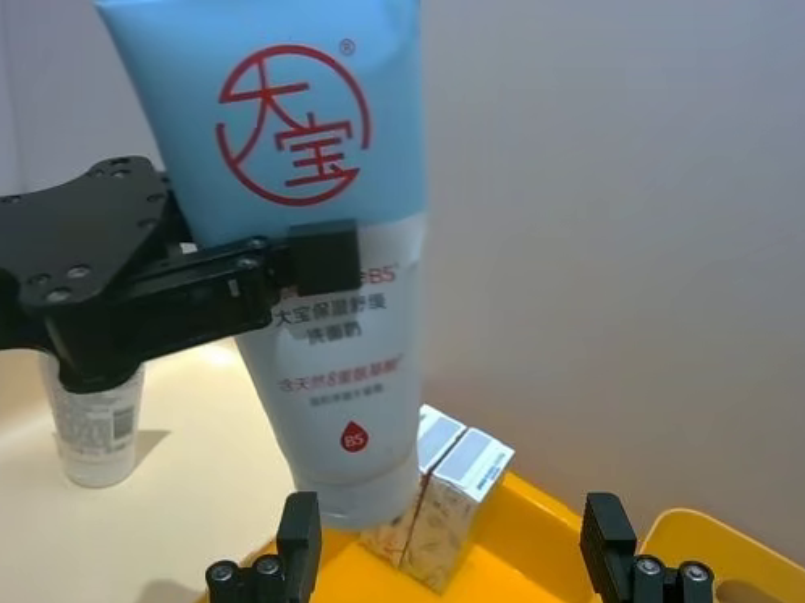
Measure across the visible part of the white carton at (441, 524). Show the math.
Actual size: about 11.2 cm
Edge pixels: (415, 577), (486, 435)
Apparent size = sqrt((486 - 415)^2 + (577 - 435)^2) = 159 px
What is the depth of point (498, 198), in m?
0.409
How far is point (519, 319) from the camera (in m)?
0.437
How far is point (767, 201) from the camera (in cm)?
32.6
